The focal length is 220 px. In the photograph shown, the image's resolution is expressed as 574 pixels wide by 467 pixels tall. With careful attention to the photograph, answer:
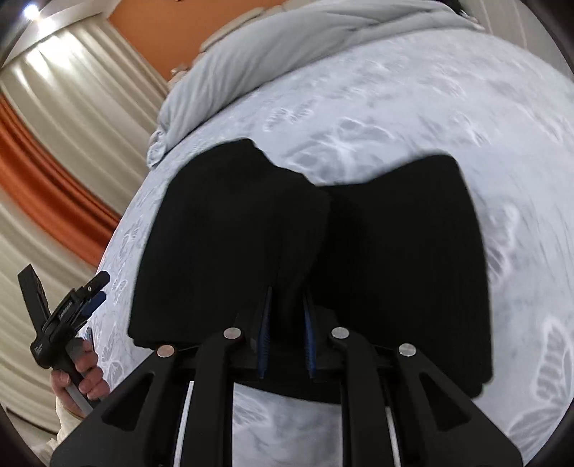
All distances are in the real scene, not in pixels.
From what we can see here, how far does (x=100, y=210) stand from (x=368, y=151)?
164.1cm

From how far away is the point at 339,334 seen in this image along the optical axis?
0.240ft

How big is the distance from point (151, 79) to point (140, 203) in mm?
1936

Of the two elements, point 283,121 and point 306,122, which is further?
point 283,121

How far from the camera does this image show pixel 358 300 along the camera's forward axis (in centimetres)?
14.0

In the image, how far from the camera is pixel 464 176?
15.1cm

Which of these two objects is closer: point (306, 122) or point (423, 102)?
point (423, 102)

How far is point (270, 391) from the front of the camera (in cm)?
13.8

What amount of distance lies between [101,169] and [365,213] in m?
1.819

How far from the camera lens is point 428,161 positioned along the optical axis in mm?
169

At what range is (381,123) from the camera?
9.90 inches

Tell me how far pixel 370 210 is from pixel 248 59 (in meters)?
0.817

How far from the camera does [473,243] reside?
0.381 ft

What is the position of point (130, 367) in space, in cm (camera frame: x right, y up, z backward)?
(-25.1, -21.6, -23.8)

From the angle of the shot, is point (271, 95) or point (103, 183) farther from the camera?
point (103, 183)

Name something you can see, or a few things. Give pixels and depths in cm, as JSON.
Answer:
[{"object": "black pants", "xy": [395, 252], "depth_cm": 14.5}, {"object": "bed", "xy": [413, 108], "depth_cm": 23.7}]

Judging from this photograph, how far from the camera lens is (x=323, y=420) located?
110mm

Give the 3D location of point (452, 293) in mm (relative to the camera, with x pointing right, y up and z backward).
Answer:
(109, -39, -110)
